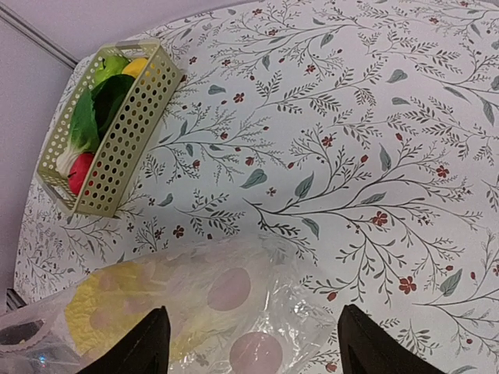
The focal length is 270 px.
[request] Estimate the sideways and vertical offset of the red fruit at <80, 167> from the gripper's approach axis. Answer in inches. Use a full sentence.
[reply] The sideways and vertical offset from the gripper's axis to the red fruit at <80, 167> is 10.2 in left and 1.4 in down.
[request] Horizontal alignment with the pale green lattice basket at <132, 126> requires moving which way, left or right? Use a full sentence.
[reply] The lateral correction needed for the pale green lattice basket at <132, 126> is to the left.
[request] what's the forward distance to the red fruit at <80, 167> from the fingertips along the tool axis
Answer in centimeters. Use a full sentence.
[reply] To be level with the red fruit at <80, 167>, the gripper must still advance 26.6 cm.
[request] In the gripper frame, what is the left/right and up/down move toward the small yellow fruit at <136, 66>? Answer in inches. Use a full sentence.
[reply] To line the gripper up with the small yellow fruit at <136, 66> in its own frame, it should move 7.6 in left and 4.1 in up.
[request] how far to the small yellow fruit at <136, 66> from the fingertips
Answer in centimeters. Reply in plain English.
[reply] Straight-line range from the fingertips to the small yellow fruit at <136, 66>: 43.5 cm.
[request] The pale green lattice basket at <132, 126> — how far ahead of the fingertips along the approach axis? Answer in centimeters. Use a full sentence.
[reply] In the pointing direction, the distance still to close between the jaws and the pale green lattice basket at <132, 126> is 30.4 cm.
